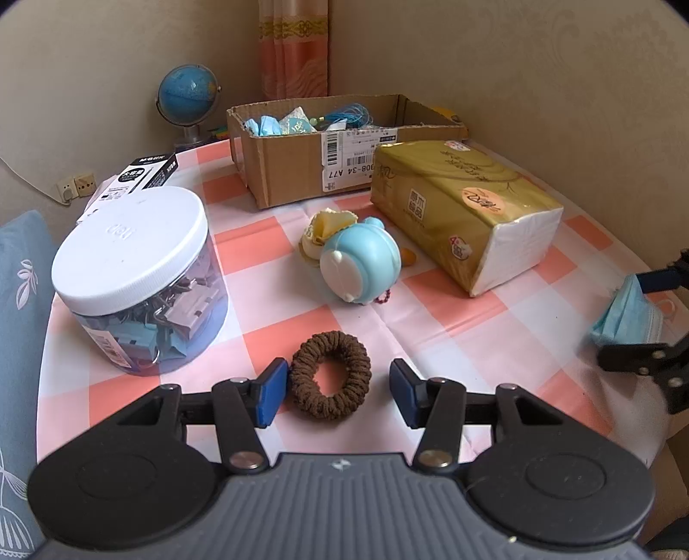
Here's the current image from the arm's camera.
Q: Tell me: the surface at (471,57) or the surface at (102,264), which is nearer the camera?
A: The surface at (102,264).
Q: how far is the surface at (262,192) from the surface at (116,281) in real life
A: Approx. 6.6 inches.
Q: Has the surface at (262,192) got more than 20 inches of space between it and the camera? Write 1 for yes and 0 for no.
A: 0
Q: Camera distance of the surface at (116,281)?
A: Approx. 4.6 inches.
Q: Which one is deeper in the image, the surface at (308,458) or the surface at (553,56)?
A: The surface at (553,56).
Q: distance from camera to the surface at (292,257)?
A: Approx. 9.2 inches.
